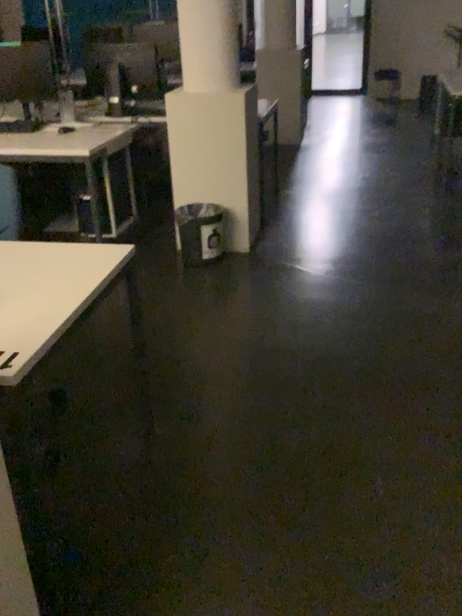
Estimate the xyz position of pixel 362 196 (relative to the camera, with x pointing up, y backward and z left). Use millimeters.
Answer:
(864, -4938, -1018)

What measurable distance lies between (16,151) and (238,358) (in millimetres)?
1779

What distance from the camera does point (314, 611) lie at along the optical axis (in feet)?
5.49

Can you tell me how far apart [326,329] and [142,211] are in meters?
2.19

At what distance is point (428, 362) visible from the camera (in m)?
2.74

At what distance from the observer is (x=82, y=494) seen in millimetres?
2100

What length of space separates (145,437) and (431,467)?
100cm

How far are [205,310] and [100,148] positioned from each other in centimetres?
122

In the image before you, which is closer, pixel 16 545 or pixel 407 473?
pixel 16 545

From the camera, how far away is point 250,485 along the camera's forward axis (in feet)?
6.92

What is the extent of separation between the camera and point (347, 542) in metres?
1.87

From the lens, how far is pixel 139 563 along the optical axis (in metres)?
1.84

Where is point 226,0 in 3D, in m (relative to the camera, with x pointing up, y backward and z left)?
(1.71, -3.51, 0.02)

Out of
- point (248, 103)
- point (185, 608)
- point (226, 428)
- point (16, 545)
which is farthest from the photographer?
point (248, 103)

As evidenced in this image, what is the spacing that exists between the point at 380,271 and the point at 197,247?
1088 mm

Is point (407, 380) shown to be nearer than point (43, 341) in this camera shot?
No

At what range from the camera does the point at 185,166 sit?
387 cm

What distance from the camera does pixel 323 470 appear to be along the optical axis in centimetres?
216

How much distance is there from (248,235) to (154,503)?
7.31 ft

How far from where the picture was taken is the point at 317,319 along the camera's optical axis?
3.14m

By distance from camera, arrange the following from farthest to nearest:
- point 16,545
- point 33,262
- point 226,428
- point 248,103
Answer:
point 248,103
point 226,428
point 33,262
point 16,545

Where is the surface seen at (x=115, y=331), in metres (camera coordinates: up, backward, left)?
(-0.11, -3.06, 0.55)
